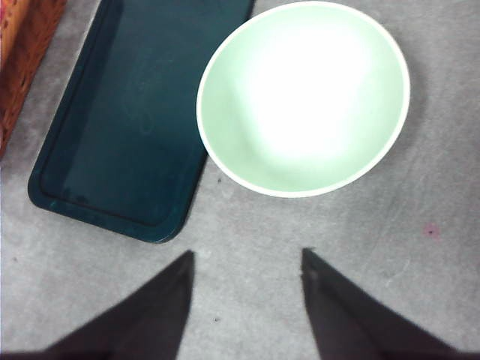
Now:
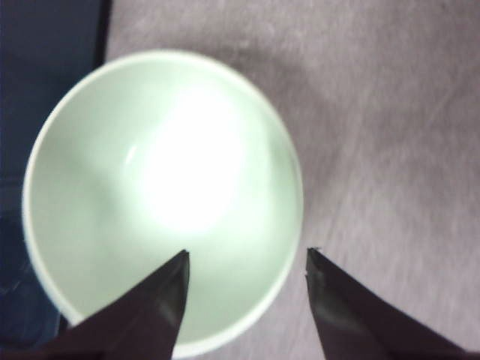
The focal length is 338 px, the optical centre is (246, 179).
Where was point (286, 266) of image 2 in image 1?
[392, 139]
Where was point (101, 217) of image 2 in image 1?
[232, 131]
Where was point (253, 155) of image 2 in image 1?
[355, 98]
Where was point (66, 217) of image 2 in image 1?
[216, 116]
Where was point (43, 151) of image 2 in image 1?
[215, 63]
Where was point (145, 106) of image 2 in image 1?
[281, 51]
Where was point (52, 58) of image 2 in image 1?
[210, 26]
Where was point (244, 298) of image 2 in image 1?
[352, 172]
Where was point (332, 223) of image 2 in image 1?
[417, 151]
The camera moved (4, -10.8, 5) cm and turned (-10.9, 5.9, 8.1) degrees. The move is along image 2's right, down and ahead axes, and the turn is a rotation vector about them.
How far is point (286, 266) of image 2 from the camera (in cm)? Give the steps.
In image 1: (392, 139)
Lens distortion: small
With the camera's turn undone = (392, 139) rotated by (10.9, -5.9, -8.1) degrees = (346, 56)
Disparity in y = 56 - 266 = -210 px
Pixels from centre = 56 - 179 = -123 px
Depth = (focal length * move down - pixels from centre * move ahead) / disparity = (338 * (-10.8) - (-123) * 5) / (-210) = (-3650.4 - (-615)) / (-210) = -3035.4 / (-210) = 14.5 cm
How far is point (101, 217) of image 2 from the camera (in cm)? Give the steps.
In image 1: (232, 131)
Lens distortion: small
With the camera's turn undone = (232, 131) rotated by (10.9, -5.9, -8.1) degrees = (184, 67)
Disparity in y = 67 - 217 = -150 px
Pixels from centre = 67 - 179 = -112 px
Depth = (focal length * move down - pixels from centre * move ahead) / disparity = (338 * (-10.8) - (-112) * 5) / (-150) = (-3650.4 - (-560)) / (-150) = -3090.4 / (-150) = 20.6 cm
